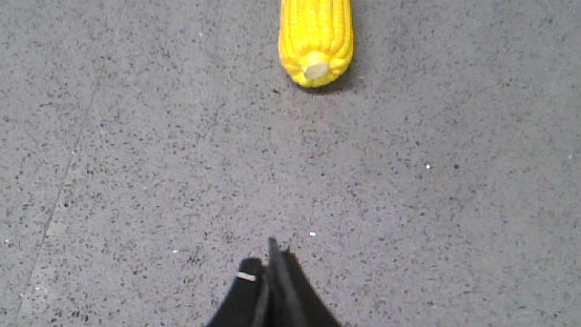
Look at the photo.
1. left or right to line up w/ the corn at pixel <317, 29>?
right
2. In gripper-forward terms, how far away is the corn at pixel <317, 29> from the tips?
236 mm
